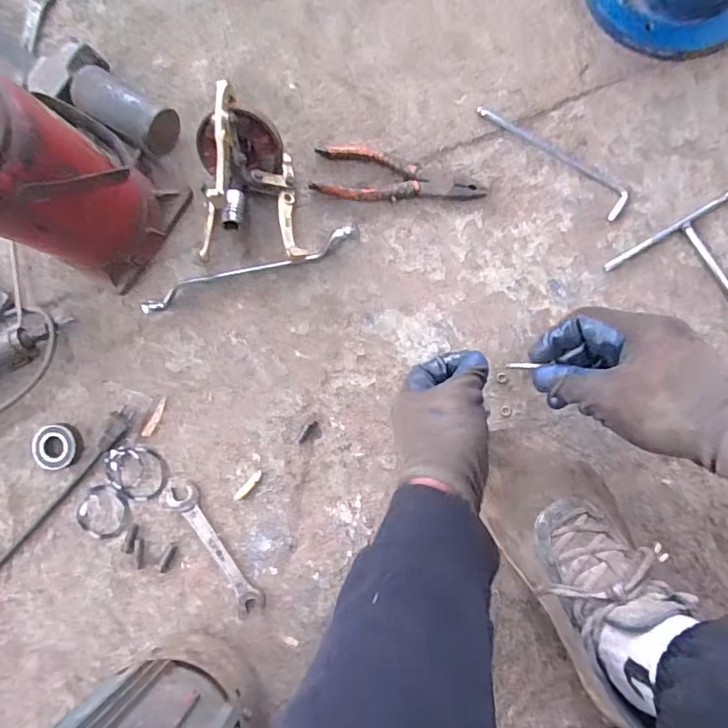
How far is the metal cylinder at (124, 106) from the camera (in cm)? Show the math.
Edges: (71, 81), (177, 142)
Real span across the line of sight ~ 13.6 cm
Span in the image = sqrt((177 - 71)**2 + (142 - 81)**2) = 122 px
Focal length ~ 500 px
Distance = focal length * real span / span in the image = 500 * 13.6 / 122 = 55.7 cm
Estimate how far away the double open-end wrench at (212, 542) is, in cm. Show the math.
Edges: (170, 480), (260, 607)
Real span across the line of sight ~ 17.1 cm
Span in the image = sqrt((260 - 170)**2 + (607 - 480)**2) = 156 px
Distance = focal length * real span / span in the image = 500 * 17.1 / 156 = 54.8 cm
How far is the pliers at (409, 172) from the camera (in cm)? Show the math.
Edges: (311, 182), (478, 198)
Real span across the line of sight ~ 18.4 cm
Span in the image = sqrt((478 - 311)**2 + (198 - 182)**2) = 168 px
Distance = focal length * real span / span in the image = 500 * 18.4 / 168 = 54.8 cm
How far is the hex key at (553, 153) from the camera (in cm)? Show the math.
Edges: (480, 106), (619, 218)
Real span across the line of sight ~ 19.1 cm
Span in the image = sqrt((619 - 480)**2 + (218 - 106)**2) = 179 px
Distance = focal length * real span / span in the image = 500 * 19.1 / 179 = 53.4 cm
